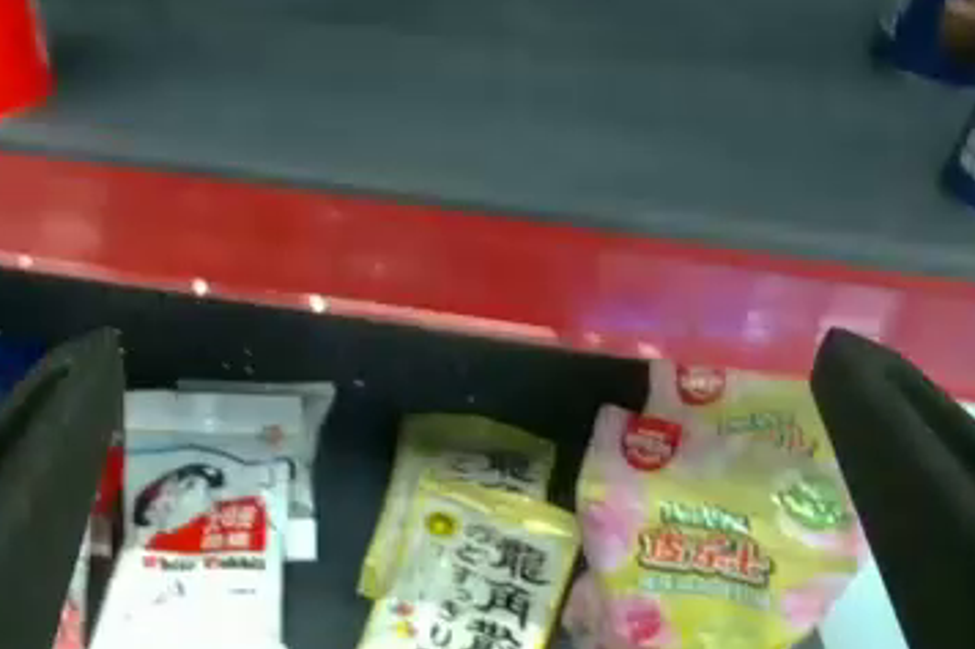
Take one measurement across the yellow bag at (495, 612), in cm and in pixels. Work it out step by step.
True size ≈ 11.9 cm
Edge pixels: (395, 576), (550, 632)
Size in the image = √((550 - 395)² + (632 - 576)²) = 165 px
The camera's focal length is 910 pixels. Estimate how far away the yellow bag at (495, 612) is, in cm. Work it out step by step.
Distance = focal length × true size / size in the image = 910 × 11.9 / 165 = 65.6 cm
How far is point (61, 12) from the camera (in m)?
0.427
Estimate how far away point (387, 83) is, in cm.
38.3
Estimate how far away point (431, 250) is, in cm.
31.4
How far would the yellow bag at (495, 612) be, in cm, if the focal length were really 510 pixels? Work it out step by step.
Distance = focal length × true size / size in the image = 510 × 11.9 / 165 = 36.8 cm
